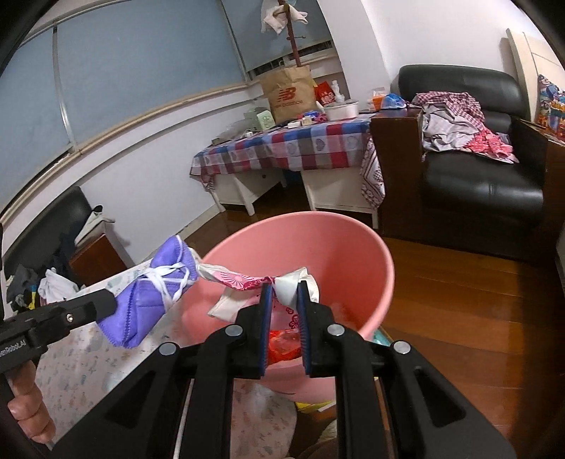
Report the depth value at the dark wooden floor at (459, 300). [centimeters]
55.1
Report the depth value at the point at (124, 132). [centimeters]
101.9
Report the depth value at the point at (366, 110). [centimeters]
103.1
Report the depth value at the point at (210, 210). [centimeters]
172.9
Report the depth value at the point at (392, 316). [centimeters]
62.1
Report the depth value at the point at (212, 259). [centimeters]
27.4
